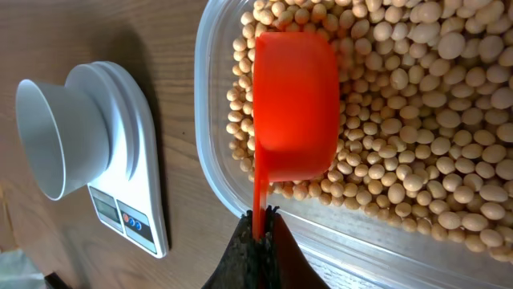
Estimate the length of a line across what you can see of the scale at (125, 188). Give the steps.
True size ≈ 22.2 cm
Edges: (99, 62), (141, 248)
Apparent size = √((141 - 99)² + (248 - 62)²) = 191 px
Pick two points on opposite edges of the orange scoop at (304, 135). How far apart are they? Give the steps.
True size ≈ 2.9 cm
Edges: (255, 135), (336, 136)
Apparent size = √((336 - 255)² + (136 - 135)²) = 81 px
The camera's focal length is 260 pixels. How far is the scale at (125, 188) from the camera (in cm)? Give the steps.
Distance = focal length · true size / apparent size = 260 · 22.2 / 191 = 30.2 cm
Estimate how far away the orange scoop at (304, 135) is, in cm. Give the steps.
Distance = focal length · true size / apparent size = 260 · 2.9 / 81 = 9.3 cm
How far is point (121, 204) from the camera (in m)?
0.315
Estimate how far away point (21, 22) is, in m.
0.447
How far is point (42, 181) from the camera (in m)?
0.281
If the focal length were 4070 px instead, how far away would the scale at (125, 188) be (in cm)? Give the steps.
Distance = focal length · true size / apparent size = 4070 · 22.2 / 191 = 473.1 cm
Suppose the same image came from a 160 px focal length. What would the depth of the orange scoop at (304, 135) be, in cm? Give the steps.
Distance = focal length · true size / apparent size = 160 · 2.9 / 81 = 5.7 cm
